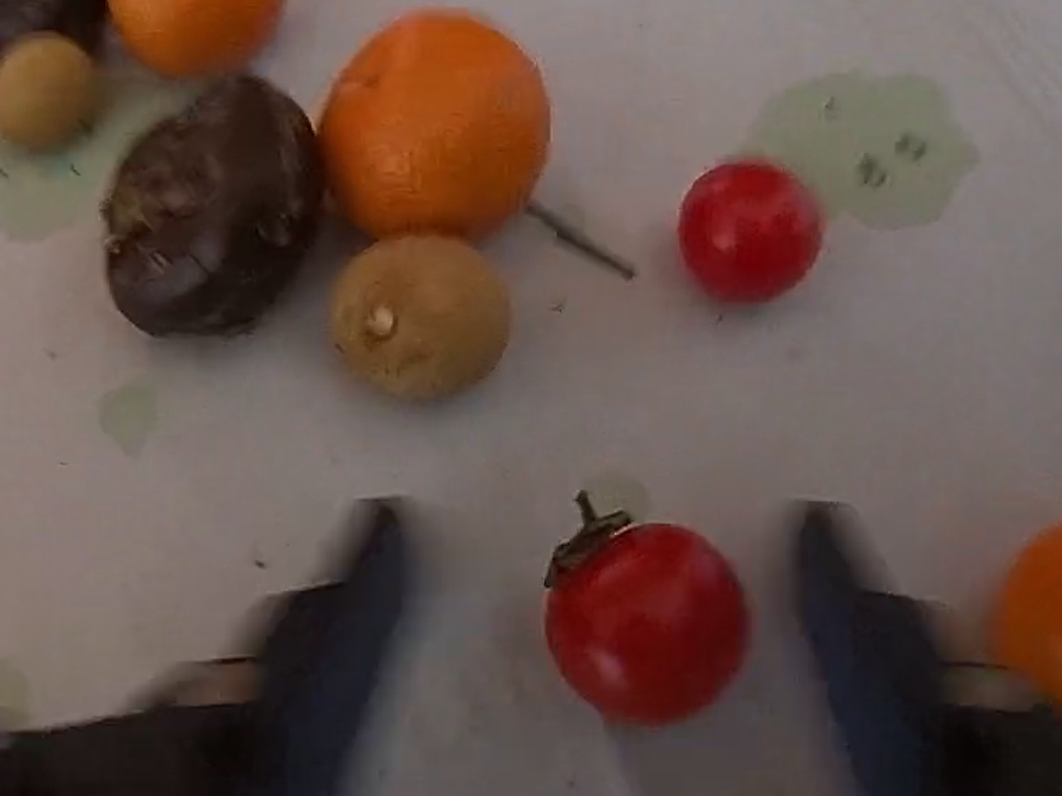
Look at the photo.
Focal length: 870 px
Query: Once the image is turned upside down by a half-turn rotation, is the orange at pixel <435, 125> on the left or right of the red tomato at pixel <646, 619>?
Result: Right.
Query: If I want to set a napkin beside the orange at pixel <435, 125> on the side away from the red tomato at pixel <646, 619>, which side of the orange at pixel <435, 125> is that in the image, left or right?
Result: Left.
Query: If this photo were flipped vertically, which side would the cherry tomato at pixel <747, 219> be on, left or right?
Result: Right.
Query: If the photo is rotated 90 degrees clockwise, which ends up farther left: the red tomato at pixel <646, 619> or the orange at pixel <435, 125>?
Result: The red tomato.
